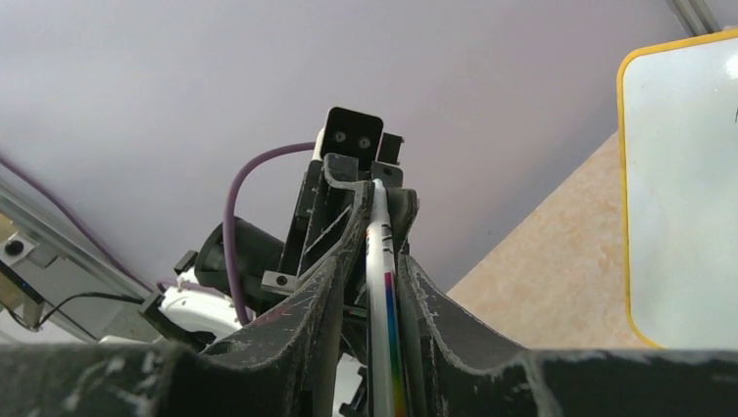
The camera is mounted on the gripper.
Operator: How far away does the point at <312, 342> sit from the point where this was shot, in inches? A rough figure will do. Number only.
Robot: 3
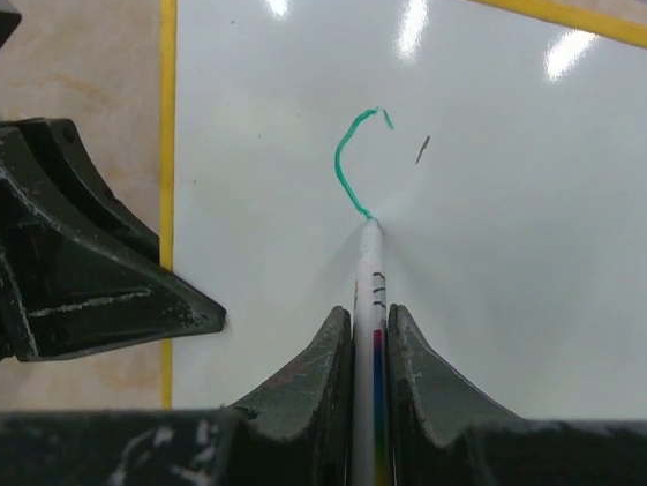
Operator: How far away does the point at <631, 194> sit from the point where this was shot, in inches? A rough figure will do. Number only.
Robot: 7
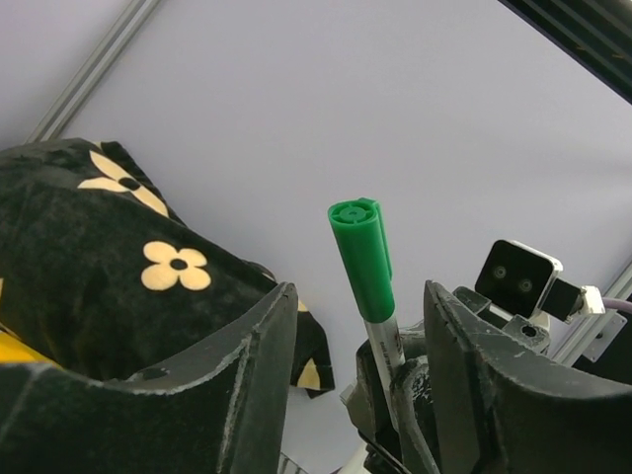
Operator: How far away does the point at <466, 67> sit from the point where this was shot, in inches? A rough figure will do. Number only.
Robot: 30
